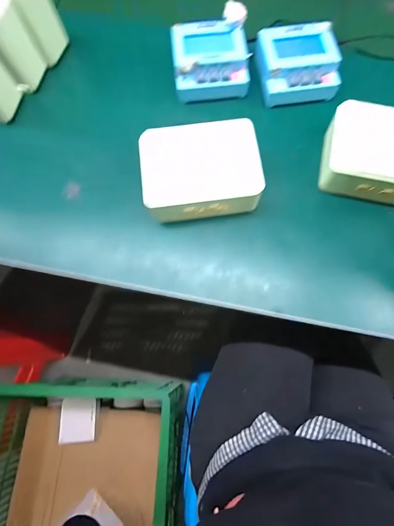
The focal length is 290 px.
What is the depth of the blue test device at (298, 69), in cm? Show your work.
Opposite edges: (255, 60), (341, 60)
Physical span ≈ 12.8 cm
Apparent span = 341 − 255 = 86 px
Distance = focal length × physical span ÷ apparent span = 290 × 12.8 ÷ 86 = 43.2 cm
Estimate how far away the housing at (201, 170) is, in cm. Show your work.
Opposite edges: (140, 177), (262, 163)
Physical span ≈ 15.7 cm
Apparent span = √((262 − 140)² + (177 − 163)²) = 123 px
Distance = focal length × physical span ÷ apparent span = 290 × 15.7 ÷ 123 = 37.0 cm
